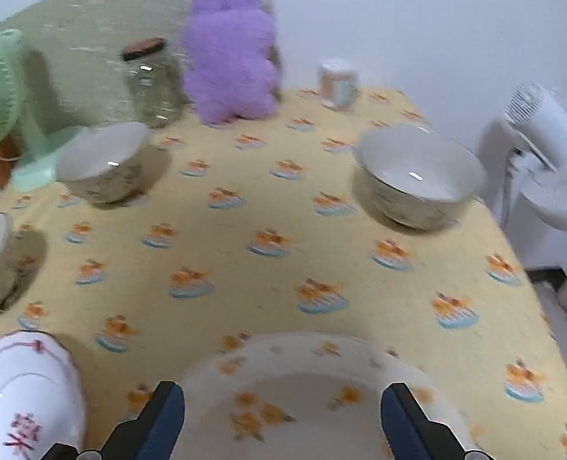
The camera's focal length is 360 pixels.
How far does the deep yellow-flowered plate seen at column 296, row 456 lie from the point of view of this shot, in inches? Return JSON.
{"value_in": 7.4}
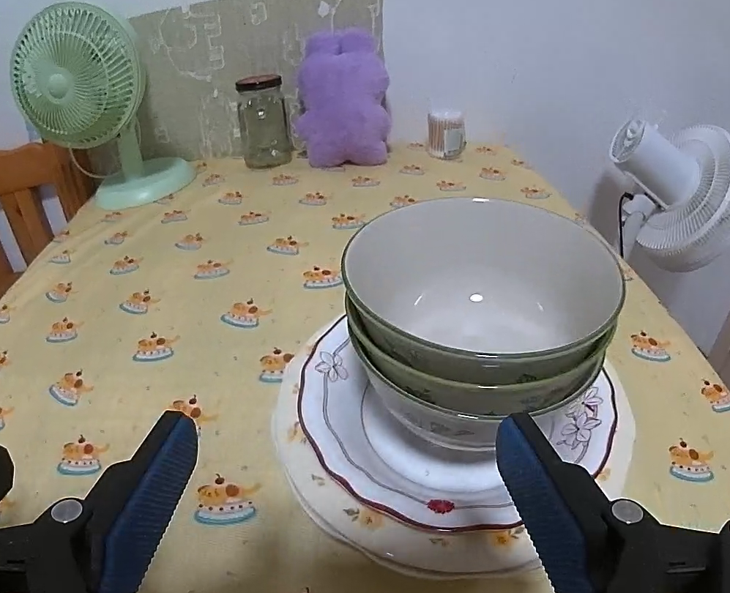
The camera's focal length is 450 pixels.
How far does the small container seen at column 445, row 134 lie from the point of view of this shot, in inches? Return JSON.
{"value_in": 26.0}
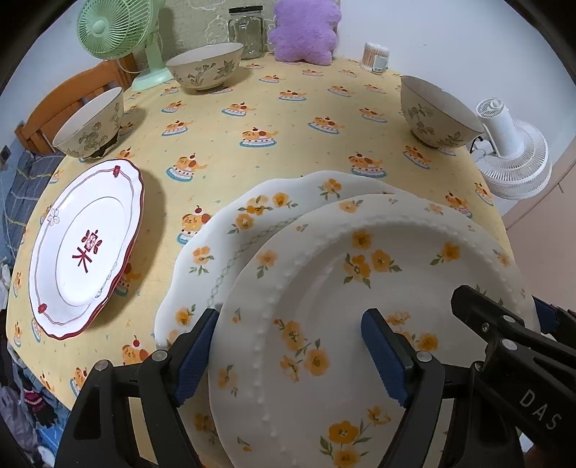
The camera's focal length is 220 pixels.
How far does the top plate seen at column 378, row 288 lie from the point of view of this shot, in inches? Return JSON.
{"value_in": 5.2}
